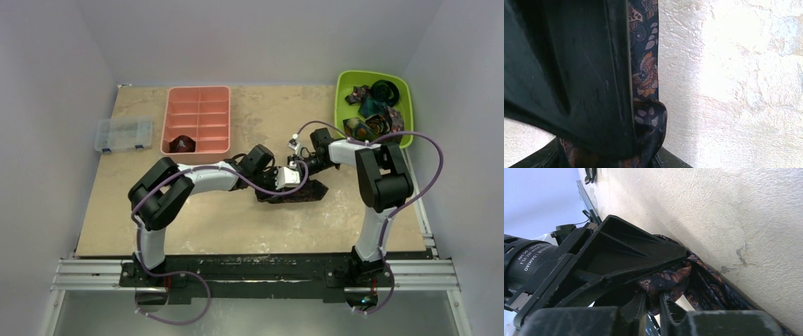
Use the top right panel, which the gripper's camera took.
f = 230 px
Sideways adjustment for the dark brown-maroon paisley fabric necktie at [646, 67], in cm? Right: 1.9 cm
